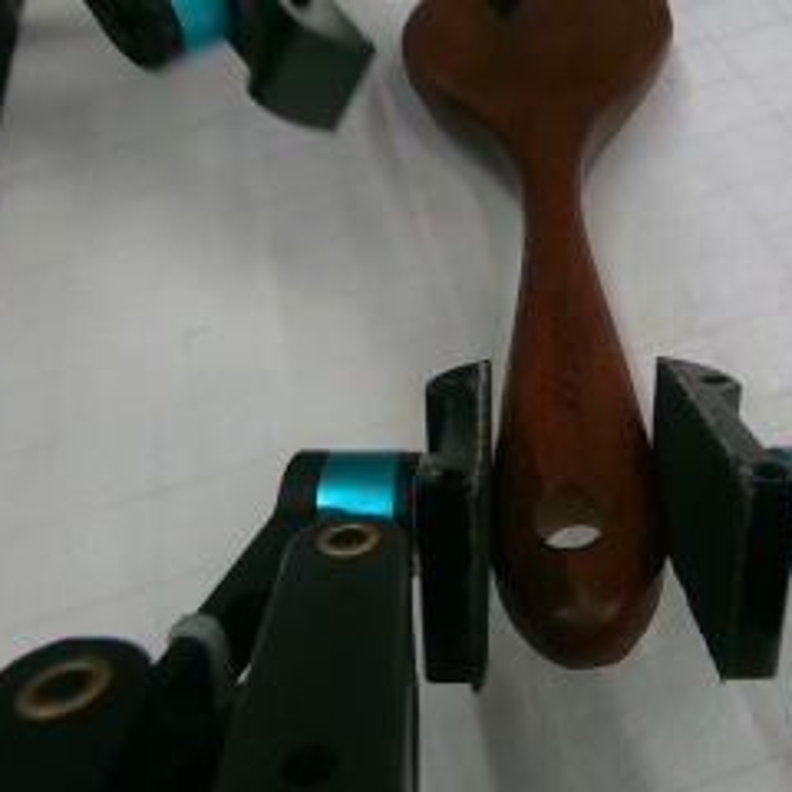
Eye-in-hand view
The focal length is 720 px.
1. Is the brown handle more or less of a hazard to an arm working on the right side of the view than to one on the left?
More.
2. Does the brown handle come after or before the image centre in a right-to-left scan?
Before.
